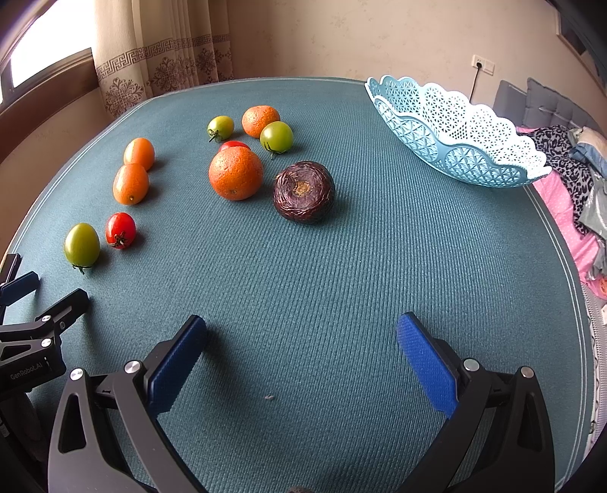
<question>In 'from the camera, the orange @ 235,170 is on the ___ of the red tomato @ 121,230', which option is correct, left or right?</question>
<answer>right</answer>
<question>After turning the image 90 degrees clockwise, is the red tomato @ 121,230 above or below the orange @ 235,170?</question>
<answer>above</answer>
